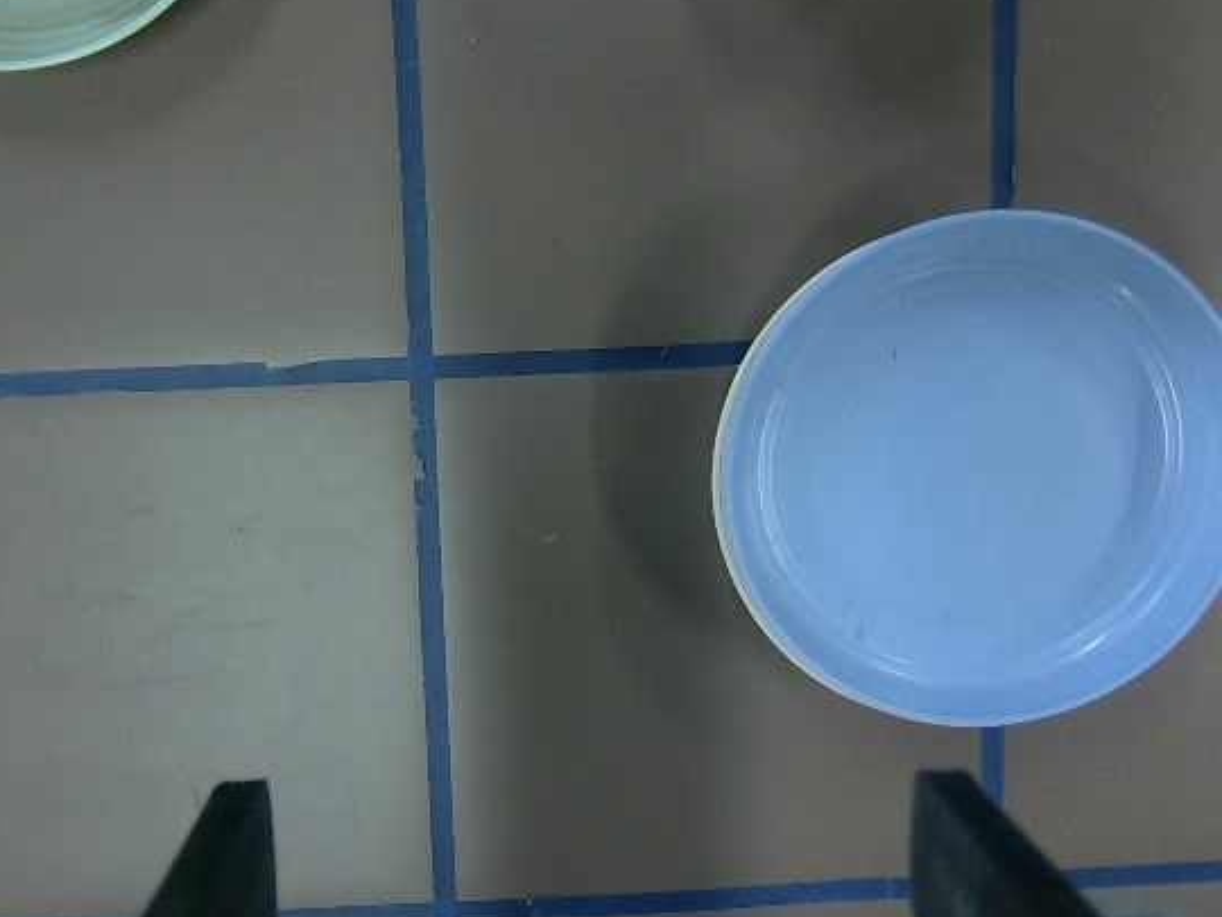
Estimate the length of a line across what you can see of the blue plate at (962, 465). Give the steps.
Physical span ~ 20.7 cm
Edges: (966, 213), (966, 725)
Span in pixels = 725 - 213 = 512 px
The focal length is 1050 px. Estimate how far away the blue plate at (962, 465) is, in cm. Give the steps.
Distance from the camera = focal length * physical span / span in pixels = 1050 * 20.7 / 512 = 42.5 cm
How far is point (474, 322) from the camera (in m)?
0.438
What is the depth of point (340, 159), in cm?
43.0
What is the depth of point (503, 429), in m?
0.443
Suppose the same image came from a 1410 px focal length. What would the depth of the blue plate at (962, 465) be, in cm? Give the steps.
Distance from the camera = focal length * physical span / span in pixels = 1410 * 20.7 / 512 = 57.0 cm
